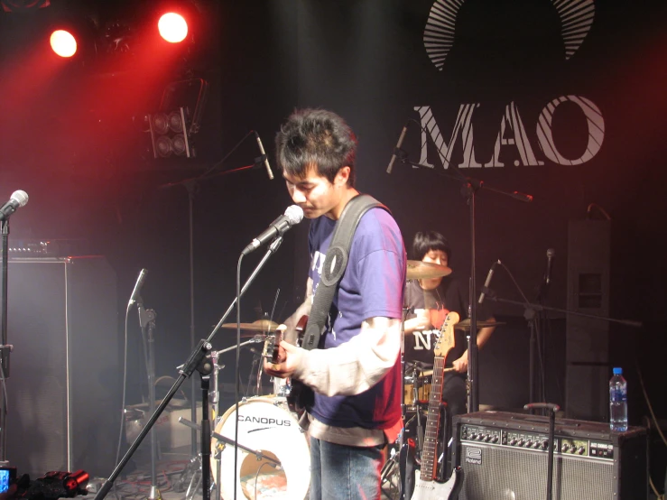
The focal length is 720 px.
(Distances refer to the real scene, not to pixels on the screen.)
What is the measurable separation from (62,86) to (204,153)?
160 centimetres

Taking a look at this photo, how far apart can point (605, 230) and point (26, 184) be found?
4.98 metres

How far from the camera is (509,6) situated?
5.65 meters

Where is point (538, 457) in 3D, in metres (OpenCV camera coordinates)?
(1.00, 1.02, 3.52)

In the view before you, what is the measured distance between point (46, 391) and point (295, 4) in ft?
12.2

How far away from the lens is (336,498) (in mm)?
2213

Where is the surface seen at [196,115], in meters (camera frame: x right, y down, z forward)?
(-1.15, -1.13, 6.01)

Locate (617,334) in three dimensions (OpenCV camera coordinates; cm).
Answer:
(195, 58, 493)

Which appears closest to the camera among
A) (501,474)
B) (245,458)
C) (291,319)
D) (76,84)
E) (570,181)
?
(291,319)

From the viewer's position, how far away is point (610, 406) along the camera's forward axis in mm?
4656

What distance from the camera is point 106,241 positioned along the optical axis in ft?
21.9

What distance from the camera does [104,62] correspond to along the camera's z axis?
6.38 metres

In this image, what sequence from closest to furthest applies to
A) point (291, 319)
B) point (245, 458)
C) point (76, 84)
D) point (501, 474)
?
1. point (291, 319)
2. point (501, 474)
3. point (245, 458)
4. point (76, 84)

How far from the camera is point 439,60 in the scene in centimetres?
589

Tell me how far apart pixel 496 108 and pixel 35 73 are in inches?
161

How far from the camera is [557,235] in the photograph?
557 centimetres

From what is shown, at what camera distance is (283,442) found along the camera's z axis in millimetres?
4391

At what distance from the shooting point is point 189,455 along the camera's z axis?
6.02 meters

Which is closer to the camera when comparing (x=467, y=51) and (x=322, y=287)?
(x=322, y=287)

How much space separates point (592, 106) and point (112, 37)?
4.05 m

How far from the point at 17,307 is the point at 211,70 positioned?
8.02 feet

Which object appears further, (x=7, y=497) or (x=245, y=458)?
(x=245, y=458)
